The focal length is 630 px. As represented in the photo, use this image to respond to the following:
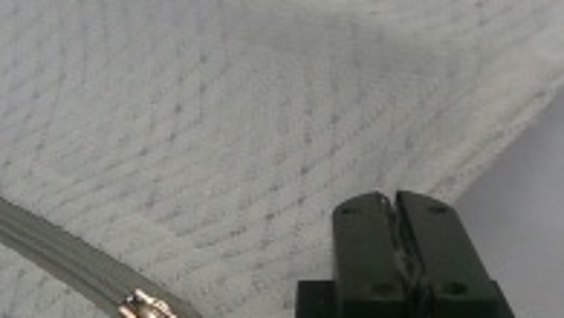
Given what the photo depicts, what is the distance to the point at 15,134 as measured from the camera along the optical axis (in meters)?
0.181

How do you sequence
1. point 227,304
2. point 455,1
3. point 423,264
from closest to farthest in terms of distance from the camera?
1. point 423,264
2. point 227,304
3. point 455,1

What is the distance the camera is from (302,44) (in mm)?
177

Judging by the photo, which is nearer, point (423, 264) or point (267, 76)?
point (423, 264)

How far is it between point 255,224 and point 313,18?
0.062 metres

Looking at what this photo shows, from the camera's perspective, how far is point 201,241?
0.509 feet

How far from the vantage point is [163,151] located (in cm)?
17.2

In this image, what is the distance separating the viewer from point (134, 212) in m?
0.164

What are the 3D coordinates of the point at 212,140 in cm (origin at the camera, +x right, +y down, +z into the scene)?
(-1.8, -0.5, 17.1)

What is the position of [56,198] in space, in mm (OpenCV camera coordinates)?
(-59, 11, 169)

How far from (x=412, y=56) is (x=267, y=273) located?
0.071 metres

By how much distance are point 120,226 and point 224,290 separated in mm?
35

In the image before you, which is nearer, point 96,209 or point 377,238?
point 377,238

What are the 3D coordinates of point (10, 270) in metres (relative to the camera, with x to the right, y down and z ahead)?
(-0.066, 0.027, 0.156)

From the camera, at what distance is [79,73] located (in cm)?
18.7

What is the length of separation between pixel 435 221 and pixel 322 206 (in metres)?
0.059

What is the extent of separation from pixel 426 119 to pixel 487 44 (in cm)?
3.0

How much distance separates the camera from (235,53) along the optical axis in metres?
0.180

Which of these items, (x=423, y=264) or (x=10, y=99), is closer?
(x=423, y=264)

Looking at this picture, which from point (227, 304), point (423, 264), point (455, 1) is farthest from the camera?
point (455, 1)

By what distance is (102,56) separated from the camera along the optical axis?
7.39 inches

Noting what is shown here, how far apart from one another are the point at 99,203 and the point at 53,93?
0.039 metres

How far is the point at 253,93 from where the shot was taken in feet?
0.573
